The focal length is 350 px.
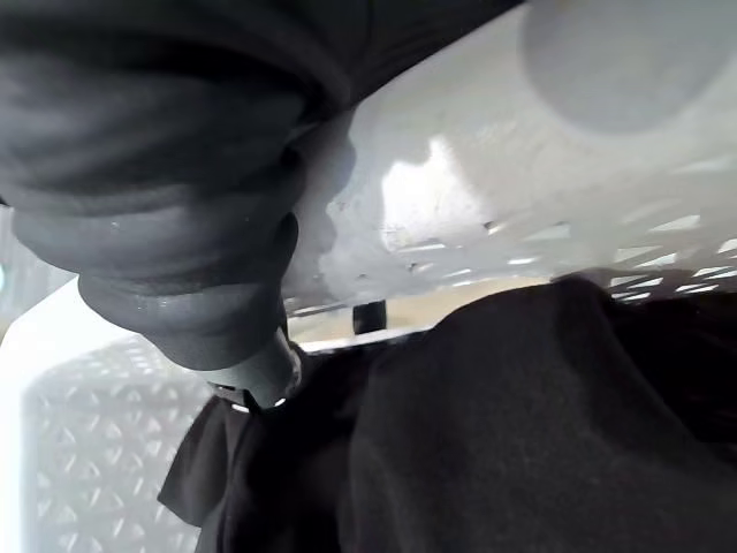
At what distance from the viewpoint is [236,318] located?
64mm

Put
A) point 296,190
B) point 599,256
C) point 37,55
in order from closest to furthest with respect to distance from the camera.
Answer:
point 37,55 → point 296,190 → point 599,256

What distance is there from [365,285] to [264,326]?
29 millimetres

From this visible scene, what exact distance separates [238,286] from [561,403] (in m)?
0.07

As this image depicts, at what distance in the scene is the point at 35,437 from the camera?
141 millimetres

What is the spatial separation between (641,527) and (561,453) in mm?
16

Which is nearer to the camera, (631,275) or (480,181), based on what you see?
(480,181)

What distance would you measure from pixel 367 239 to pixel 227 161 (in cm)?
3.5

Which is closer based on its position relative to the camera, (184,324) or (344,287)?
(184,324)

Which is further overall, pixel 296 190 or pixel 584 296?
pixel 584 296

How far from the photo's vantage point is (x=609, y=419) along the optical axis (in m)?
0.07

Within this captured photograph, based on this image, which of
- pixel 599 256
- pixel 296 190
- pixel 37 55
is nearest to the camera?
pixel 37 55

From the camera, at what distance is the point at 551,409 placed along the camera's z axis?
78mm

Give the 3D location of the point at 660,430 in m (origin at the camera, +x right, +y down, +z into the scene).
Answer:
(0.060, 0.028, 0.069)

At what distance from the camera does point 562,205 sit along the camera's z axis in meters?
0.06

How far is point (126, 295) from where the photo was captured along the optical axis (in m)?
0.06

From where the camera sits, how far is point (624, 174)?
0.178ft

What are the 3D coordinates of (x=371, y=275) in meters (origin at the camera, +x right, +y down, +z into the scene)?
(0.003, -0.004, 0.085)

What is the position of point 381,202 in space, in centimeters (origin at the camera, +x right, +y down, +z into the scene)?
(0.5, -1.7, 6.8)

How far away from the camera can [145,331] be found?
6.4 centimetres

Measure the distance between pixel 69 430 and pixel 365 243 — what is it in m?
0.16

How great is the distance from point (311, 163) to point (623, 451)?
0.271 feet

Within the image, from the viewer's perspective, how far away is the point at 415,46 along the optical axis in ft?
0.17
